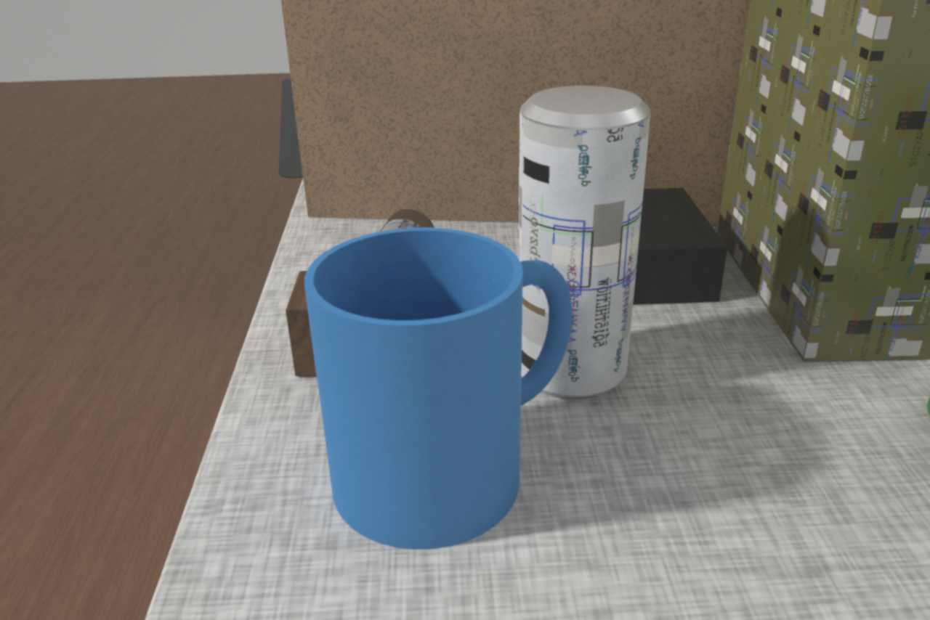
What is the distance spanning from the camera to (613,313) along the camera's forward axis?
0.35 metres

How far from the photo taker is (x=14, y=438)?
74.81 inches

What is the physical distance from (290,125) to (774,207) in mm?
495

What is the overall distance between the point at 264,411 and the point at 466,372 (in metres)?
0.15

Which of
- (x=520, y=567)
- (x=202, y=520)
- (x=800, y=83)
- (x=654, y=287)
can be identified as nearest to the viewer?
(x=520, y=567)

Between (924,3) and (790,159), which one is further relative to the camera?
(790,159)

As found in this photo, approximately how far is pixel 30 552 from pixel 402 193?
55.82 inches

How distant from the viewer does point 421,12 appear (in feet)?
1.64

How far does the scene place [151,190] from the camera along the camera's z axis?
3.33 metres

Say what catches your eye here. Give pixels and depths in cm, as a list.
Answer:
- box (677, 251): 43.9 cm

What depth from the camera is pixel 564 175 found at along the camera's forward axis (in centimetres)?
32.2

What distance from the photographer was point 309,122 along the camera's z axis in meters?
0.54

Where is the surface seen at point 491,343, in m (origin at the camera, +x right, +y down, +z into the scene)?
(0.009, 0.011, 0.266)

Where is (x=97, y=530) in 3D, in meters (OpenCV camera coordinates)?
(-0.740, 0.445, 1.633)

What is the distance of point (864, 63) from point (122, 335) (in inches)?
89.99

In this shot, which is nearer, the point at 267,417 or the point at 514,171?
the point at 267,417

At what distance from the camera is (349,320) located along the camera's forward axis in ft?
0.84

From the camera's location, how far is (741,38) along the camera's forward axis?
1.596ft
